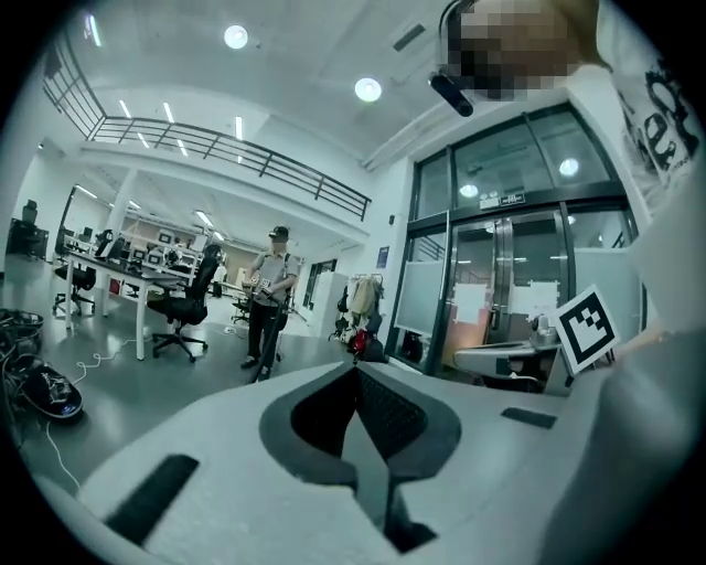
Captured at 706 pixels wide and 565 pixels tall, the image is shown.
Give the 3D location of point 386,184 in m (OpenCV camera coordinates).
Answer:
(0.878, -2.465, 3.913)

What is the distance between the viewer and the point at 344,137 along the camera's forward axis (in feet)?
12.060

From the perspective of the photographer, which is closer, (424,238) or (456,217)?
(456,217)

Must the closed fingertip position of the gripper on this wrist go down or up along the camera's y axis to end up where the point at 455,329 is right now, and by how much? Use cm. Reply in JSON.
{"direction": "down", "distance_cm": 66.7}

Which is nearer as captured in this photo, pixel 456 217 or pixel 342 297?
pixel 456 217

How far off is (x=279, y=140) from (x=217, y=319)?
4.474m

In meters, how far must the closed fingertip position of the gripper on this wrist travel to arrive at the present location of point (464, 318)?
2.549

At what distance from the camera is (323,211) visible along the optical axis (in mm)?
3422

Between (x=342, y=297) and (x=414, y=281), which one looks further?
(x=342, y=297)

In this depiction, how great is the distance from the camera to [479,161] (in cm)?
227.9

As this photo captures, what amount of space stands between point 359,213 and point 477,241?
9.767ft

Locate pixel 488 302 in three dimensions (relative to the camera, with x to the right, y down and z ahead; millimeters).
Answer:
(1789, 304, 1830)

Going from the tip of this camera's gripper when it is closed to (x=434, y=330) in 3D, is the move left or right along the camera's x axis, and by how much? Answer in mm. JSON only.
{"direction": "right", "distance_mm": 1246}

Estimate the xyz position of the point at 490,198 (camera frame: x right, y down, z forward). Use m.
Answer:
(2.071, -1.235, 1.926)

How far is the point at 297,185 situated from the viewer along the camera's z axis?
10.913ft

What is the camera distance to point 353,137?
366.2 cm

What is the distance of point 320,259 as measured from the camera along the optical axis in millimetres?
6843

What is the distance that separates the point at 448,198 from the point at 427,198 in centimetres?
65.5

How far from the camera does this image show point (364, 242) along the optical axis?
13.369ft

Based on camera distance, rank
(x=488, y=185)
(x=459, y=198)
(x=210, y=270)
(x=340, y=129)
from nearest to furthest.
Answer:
(x=210, y=270), (x=488, y=185), (x=459, y=198), (x=340, y=129)

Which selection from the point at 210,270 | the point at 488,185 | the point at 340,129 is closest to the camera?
the point at 210,270

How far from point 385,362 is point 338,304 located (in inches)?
66.20

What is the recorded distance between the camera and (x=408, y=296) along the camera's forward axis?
3.062 metres

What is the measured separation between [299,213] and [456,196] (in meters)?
3.111

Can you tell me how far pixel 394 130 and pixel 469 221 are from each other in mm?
3119

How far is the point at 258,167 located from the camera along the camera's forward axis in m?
2.893

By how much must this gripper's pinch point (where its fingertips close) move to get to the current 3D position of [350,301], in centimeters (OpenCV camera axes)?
(-5.5, 37.0, 308.3)
